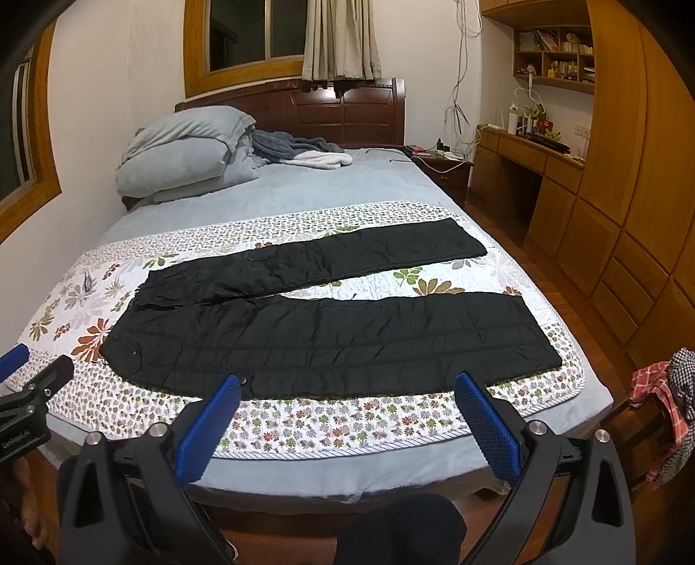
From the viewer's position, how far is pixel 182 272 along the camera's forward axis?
2.216 ft

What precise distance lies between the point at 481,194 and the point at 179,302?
259.2 centimetres

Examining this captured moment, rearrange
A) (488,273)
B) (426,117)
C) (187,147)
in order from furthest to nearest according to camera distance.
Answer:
(426,117), (187,147), (488,273)

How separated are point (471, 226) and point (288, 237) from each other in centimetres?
63.6

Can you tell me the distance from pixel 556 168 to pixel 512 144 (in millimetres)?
545

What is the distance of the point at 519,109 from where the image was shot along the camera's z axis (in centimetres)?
159.5

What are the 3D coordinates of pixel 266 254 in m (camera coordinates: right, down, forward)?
(-0.227, -0.123, 0.729)

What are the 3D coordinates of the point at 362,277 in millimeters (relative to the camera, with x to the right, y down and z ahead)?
(39, -50, 639)

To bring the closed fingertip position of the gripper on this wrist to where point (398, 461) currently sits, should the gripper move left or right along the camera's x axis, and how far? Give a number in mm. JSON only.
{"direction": "right", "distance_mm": 72}

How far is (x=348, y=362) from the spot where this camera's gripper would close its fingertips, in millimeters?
306

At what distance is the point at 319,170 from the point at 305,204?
0.51 meters

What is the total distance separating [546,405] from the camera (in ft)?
1.12

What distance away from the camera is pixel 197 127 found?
1072 mm

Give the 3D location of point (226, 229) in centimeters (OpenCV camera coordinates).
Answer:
(-45.4, -26.1, 92.0)

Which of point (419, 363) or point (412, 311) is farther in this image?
point (412, 311)

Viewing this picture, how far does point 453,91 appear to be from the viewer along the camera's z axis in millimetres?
1779

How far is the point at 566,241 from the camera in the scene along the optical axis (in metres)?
1.28

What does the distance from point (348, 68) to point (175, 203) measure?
5.262ft

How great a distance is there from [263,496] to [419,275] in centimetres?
56.6

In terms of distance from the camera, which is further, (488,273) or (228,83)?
(228,83)

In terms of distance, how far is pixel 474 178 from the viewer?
227.3cm

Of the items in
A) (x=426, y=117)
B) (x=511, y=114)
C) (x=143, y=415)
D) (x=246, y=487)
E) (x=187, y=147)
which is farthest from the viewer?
(x=426, y=117)

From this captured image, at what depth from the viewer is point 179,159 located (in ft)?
3.58

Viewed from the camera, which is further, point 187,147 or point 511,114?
point 511,114

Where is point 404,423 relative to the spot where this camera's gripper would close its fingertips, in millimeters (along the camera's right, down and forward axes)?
(83, 146, 224)

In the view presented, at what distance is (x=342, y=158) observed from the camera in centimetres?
145.8

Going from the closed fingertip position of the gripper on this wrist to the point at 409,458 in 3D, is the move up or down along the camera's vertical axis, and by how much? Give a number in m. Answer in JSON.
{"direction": "down", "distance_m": 0.188}
